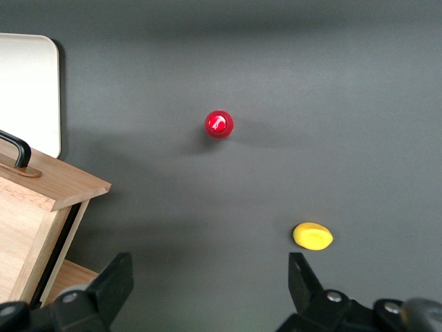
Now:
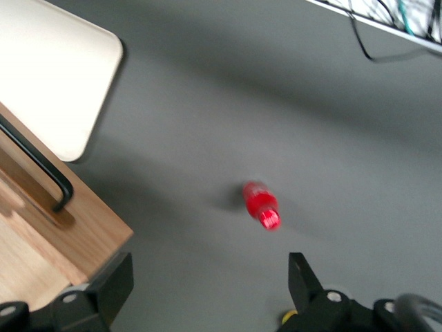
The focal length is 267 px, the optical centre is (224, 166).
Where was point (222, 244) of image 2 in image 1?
[211, 185]
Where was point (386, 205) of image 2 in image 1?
[347, 92]
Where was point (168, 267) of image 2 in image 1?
[173, 223]
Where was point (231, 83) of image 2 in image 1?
[160, 38]
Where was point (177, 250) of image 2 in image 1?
[174, 205]
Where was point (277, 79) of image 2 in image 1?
[200, 17]
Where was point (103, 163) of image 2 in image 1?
[81, 152]
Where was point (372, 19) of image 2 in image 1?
out of view
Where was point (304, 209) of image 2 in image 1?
[272, 124]
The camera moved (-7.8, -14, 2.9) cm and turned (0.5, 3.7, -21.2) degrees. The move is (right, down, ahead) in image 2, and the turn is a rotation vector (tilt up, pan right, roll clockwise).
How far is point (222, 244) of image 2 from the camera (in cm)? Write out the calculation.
In image 1: (211, 185)
Lens distortion: small
Without the rotation = (211, 185) rotated by (-0.5, -3.7, 21.2) degrees = (188, 178)
Disparity in y = 178 - 244 = -66 px
Pixels from centre = 178 - 166 = 12 px
Depth = (focal length × move down - pixels from centre × move ahead) / disparity = (267 × (-14) - 12 × 2.9) / (-66) = (-3738 - 34.8) / (-66) = -3772.8 / (-66) = 57.2 cm
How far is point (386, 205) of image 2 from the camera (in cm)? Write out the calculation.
In image 1: (347, 92)
Lens distortion: small
Without the rotation = (347, 92) rotated by (-0.5, -3.7, 21.2) degrees = (344, 141)
Disparity in y = 141 - 205 = -64 px
Pixels from centre = 141 - 166 = -25 px
Depth = (focal length × move down - pixels from centre × move ahead) / disparity = (267 × (-14) - (-25) × 2.9) / (-64) = (-3738 - (-72.5)) / (-64) = -3665.5 / (-64) = 57.3 cm
